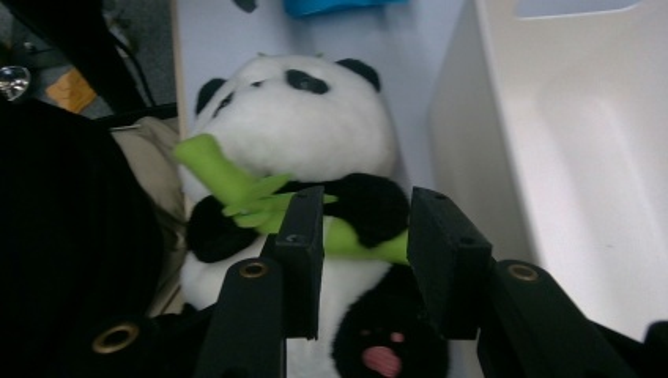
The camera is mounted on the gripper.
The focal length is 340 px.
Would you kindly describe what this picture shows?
A black gripper is held over a plush panda hugging a green bamboo stalk, lying on a pale surface beside a white bin.
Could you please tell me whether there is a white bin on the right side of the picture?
Yes, there is a white bin on the right side.
Is distance camera to the green bamboo stalk at (229,177) smaller than 3.1 inches? (Y/N)
N
Which is further off, the spot at (599,185) or the spot at (289,284)?
The spot at (599,185)
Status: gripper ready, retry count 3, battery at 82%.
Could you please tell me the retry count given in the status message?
The retry count is 3.
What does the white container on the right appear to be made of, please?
Smooth plastic
